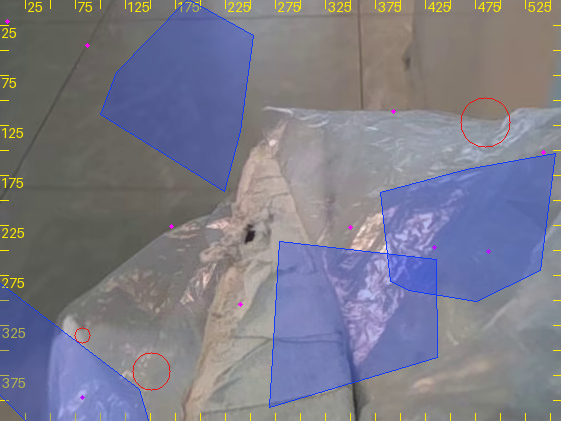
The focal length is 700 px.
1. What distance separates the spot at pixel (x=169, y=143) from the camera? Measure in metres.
~1.26 m.
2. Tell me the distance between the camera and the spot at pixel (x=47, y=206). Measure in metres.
~1.14 m.
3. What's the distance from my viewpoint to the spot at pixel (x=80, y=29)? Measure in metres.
~1.61 m.
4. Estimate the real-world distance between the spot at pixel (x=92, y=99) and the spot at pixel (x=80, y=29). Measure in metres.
~0.32 m.
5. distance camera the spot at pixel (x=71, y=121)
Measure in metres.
~1.32 m.
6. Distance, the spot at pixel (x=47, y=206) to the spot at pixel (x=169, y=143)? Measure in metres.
~0.24 m.
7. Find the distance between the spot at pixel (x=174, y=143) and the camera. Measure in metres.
~1.26 m.
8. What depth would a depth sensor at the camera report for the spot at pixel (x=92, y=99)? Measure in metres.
~1.38 m.
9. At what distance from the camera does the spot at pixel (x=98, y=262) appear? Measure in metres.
~1.04 m.
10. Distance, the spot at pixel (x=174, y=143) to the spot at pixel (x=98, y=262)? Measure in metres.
~0.30 m.
